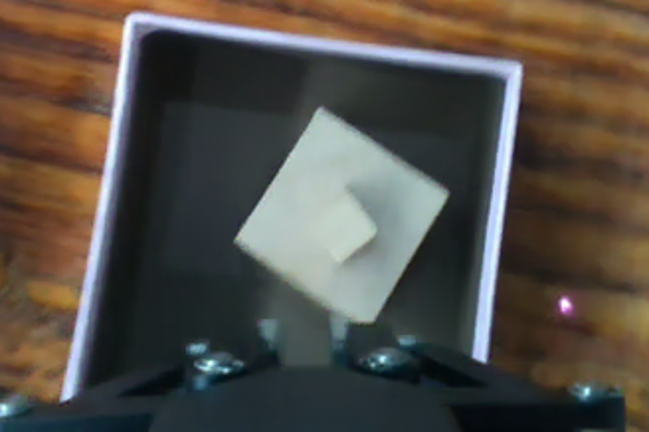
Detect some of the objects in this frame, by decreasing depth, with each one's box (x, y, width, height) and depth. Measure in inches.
1. pink open box: [63, 14, 459, 384]; 15.5 in
2. beige wooden block: [235, 109, 214, 214]; 12.9 in
3. beige wooden block: [309, 188, 69, 76]; 12.4 in

